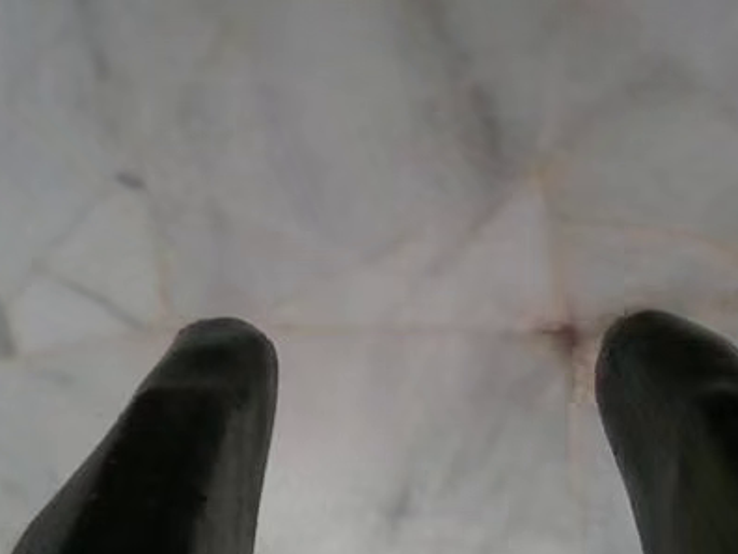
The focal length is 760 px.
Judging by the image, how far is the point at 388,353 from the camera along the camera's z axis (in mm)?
686

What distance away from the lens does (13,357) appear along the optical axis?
0.839 metres

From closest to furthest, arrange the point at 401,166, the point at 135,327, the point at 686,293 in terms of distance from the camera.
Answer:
the point at 686,293, the point at 401,166, the point at 135,327

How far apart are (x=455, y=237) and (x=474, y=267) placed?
31mm

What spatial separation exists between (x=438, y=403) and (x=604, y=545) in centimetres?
18.2

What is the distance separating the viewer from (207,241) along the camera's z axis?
2.489ft

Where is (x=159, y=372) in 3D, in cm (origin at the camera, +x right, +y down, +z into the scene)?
(-2.3, 1.0, 8.3)

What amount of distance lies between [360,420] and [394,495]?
0.073 meters

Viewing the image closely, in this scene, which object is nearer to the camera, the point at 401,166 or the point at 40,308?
the point at 401,166

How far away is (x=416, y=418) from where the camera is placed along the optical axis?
67.4 cm

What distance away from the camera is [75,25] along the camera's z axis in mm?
852

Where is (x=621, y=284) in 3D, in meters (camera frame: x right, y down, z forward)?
(0.209, 0.007, 0.627)

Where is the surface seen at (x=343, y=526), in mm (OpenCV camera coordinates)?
(-23, 231, 689)

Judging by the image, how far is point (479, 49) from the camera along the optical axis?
680 millimetres

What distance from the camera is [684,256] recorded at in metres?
0.613

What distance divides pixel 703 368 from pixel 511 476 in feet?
1.951

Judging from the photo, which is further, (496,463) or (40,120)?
(40,120)

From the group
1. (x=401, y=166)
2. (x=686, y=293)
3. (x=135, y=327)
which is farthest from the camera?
(x=135, y=327)

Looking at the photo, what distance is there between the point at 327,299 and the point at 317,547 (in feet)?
0.755

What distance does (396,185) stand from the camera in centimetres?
69.4

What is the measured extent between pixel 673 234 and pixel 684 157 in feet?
0.208

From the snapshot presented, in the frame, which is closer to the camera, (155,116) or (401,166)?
(401,166)

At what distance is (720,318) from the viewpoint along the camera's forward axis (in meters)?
0.601
